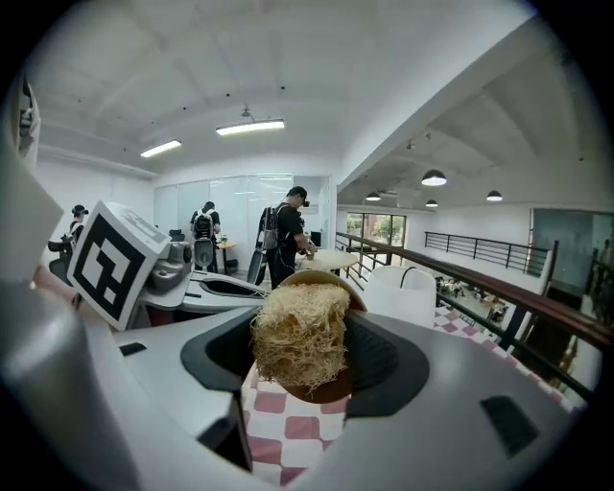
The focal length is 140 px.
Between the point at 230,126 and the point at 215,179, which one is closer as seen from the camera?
the point at 230,126

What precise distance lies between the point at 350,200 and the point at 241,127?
15.784 ft

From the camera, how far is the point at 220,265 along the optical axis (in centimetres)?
347.2

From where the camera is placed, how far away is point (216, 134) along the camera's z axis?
2.883 metres

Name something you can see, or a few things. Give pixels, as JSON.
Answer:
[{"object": "scrubber", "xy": [302, 331]}]

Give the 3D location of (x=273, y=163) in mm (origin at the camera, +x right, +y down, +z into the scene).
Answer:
(-718, -1891, 3264)

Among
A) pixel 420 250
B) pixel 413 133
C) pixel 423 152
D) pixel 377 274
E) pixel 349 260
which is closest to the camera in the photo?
pixel 377 274

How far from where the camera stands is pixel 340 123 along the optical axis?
268.0 centimetres

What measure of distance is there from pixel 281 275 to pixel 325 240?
96.91 inches

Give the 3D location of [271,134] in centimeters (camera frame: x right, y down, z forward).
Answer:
(-76.6, -260.0, 305.0)

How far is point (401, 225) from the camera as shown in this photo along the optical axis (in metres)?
6.603

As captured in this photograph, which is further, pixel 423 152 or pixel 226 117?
pixel 423 152

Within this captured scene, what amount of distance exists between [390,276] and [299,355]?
13.50 inches

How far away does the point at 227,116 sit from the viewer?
2287mm

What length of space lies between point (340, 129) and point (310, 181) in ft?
4.801

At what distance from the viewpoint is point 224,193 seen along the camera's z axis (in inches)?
133.19

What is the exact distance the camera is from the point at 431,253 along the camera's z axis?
19.405 ft

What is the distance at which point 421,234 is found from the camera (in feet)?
20.735
